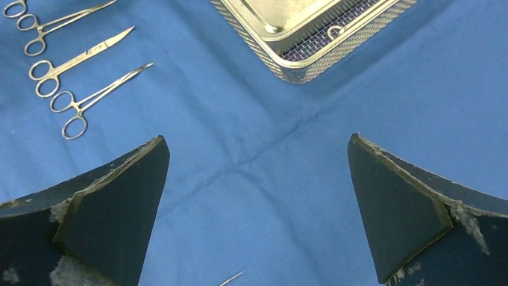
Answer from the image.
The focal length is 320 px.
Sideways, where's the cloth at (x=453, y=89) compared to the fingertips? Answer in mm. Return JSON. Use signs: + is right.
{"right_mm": 207}
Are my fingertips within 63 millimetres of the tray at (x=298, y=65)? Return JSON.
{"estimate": false}
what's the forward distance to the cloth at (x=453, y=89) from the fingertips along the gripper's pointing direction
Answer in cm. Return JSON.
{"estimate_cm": 14.8}
